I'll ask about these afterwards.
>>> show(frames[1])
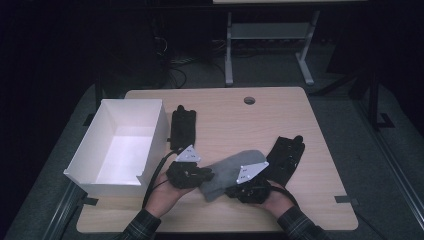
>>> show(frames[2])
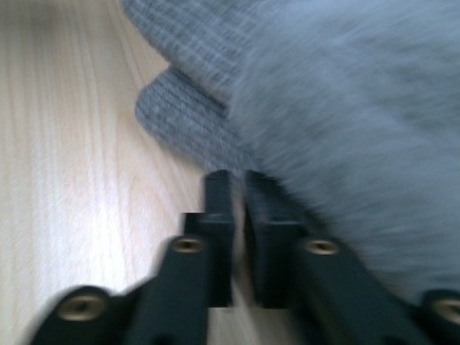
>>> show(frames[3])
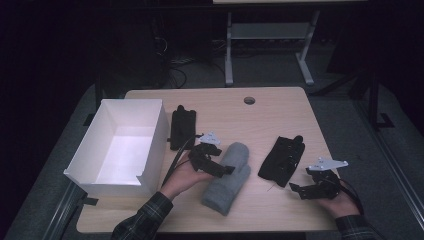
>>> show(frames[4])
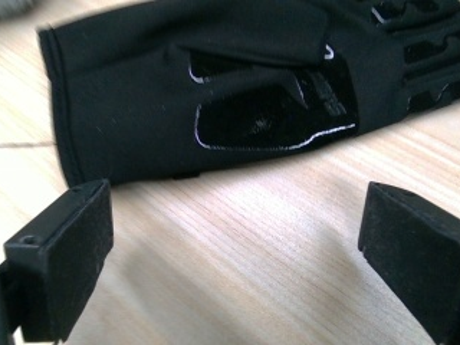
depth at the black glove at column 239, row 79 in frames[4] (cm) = 12
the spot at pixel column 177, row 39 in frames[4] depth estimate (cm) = 13
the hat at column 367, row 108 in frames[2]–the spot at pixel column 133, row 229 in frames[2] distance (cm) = 10
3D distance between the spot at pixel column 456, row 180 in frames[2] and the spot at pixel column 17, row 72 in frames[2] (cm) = 22
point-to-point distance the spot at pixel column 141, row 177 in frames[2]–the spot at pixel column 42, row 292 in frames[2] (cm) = 6
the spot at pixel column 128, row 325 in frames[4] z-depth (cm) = 10
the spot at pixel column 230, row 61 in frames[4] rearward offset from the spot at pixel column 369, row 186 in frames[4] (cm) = 4
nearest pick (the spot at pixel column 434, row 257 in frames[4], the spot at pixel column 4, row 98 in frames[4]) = spot at pixel column 434, row 257 in frames[4]
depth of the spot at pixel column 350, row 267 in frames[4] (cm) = 11
